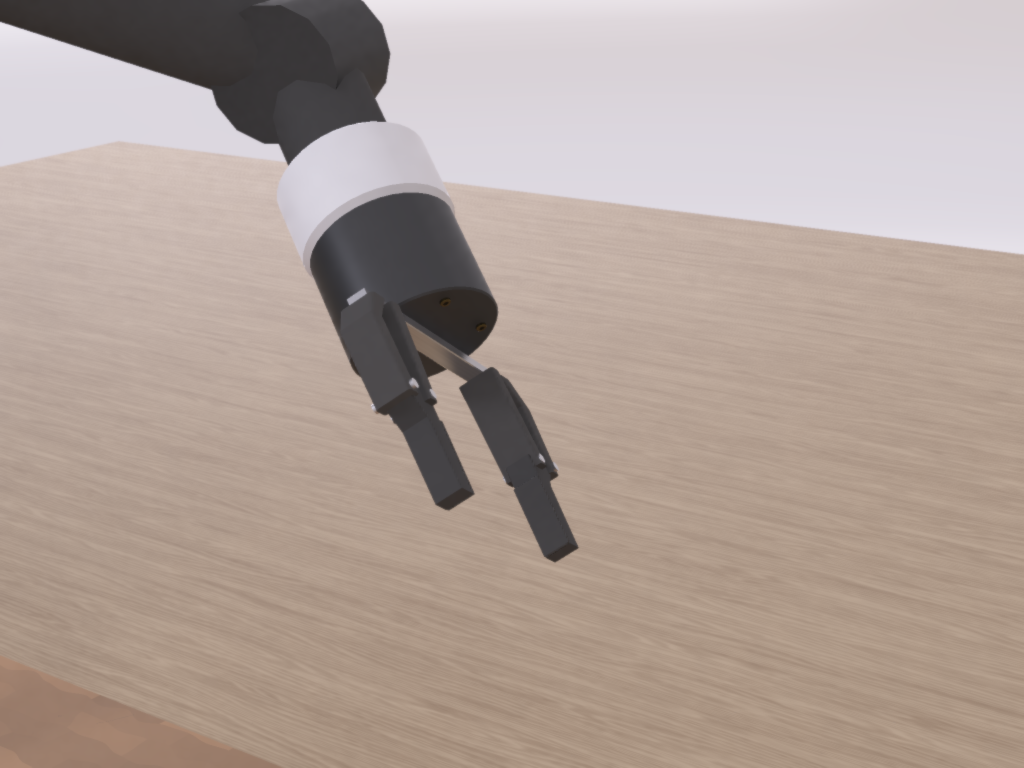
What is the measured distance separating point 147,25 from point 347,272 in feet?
0.503

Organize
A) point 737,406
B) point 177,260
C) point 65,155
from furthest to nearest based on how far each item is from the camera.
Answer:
point 65,155, point 177,260, point 737,406

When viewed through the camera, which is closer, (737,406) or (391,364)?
(391,364)

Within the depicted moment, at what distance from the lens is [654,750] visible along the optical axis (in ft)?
8.264

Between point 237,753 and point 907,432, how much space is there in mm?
2734

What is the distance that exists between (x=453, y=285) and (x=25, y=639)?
2340mm

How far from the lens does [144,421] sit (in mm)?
3946

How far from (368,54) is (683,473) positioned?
2725mm

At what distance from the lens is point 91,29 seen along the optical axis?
2.655 feet

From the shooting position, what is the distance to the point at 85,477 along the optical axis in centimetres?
362.7

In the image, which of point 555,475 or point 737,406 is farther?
point 737,406

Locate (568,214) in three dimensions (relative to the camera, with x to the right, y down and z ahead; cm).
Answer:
(18.1, -54.4, 574.8)

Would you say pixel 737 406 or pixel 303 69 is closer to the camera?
pixel 303 69

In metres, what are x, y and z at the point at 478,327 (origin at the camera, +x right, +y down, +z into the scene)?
(-0.015, -0.025, 0.795)

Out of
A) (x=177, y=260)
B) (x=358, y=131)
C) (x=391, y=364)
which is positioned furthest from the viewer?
(x=177, y=260)

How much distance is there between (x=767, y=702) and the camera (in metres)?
2.640

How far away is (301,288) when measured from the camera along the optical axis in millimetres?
4983

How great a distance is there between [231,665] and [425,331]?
6.975 ft

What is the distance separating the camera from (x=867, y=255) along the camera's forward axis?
5120mm

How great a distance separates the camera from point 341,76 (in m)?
0.829

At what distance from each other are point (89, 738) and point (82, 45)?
0.554 m

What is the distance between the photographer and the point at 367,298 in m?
0.725

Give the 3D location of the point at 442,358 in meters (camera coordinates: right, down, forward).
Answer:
(-0.031, -0.011, 0.796)
